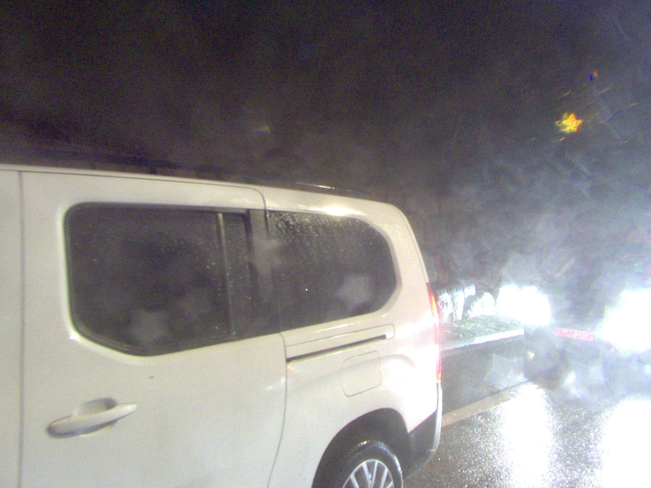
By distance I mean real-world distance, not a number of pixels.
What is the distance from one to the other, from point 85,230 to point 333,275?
120 centimetres

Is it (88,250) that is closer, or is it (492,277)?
(88,250)

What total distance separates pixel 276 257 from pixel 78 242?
2.60 ft

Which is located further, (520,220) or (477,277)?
(520,220)

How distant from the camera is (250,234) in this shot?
187 centimetres

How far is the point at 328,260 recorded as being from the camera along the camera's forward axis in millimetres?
2173

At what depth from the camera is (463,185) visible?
17.8 m

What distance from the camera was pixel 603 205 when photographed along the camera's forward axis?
25399mm

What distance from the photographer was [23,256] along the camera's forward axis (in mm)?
1269

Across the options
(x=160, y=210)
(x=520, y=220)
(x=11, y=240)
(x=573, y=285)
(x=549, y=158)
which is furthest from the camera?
(x=549, y=158)

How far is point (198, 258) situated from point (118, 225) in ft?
0.97

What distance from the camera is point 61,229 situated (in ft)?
4.55

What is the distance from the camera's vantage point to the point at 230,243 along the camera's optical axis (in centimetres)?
187

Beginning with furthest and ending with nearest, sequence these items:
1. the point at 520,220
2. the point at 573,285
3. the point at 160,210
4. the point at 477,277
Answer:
the point at 520,220 > the point at 477,277 > the point at 573,285 > the point at 160,210

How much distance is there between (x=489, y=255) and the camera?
10.6 meters

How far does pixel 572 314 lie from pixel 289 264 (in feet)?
18.7

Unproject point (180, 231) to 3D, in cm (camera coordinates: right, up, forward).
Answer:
(-53, 5, 169)

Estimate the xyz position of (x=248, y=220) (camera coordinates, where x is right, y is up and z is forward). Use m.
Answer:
(-0.32, 0.09, 1.89)

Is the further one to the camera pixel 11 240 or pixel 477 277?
pixel 477 277

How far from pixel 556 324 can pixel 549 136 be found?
756 inches

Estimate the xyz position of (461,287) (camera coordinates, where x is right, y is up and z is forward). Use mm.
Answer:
(2757, -852, 9710)

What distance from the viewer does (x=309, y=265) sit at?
209 cm

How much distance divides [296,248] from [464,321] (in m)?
8.07
